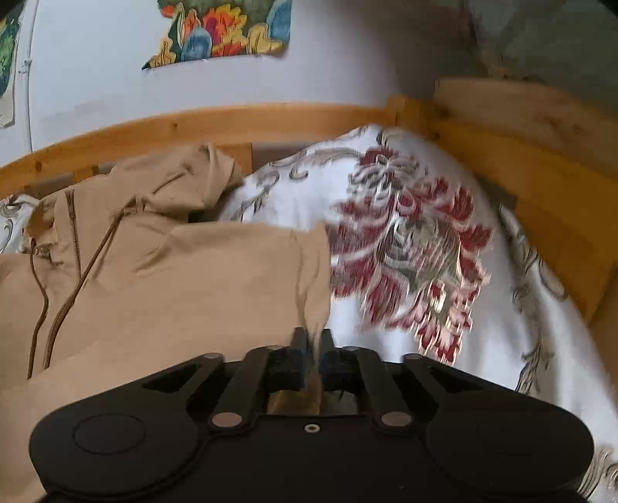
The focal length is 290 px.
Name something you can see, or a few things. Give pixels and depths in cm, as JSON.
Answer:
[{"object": "white wall", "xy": [222, 81], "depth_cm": 36.2}]

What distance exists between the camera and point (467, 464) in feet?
0.125

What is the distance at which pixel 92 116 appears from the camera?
13.30 inches

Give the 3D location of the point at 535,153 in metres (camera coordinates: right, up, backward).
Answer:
(0.203, 0.104, -0.194)

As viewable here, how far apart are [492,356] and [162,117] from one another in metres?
0.457

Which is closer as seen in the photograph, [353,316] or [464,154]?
[353,316]

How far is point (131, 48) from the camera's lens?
29.7 cm

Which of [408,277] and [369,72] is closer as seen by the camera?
[408,277]

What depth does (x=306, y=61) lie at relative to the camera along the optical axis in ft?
1.191

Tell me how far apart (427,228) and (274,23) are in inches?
15.28

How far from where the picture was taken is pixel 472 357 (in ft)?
0.559

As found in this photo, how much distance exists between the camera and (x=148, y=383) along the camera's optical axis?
6.8 centimetres

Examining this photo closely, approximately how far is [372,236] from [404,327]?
0.070 meters

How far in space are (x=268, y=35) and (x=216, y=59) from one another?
8.8cm

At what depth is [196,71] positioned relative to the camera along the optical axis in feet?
1.135

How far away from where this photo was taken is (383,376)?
0.077 metres

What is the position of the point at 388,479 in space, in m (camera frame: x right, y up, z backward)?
(0.013, -0.036, -0.039)

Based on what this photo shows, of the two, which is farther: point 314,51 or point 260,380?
point 314,51
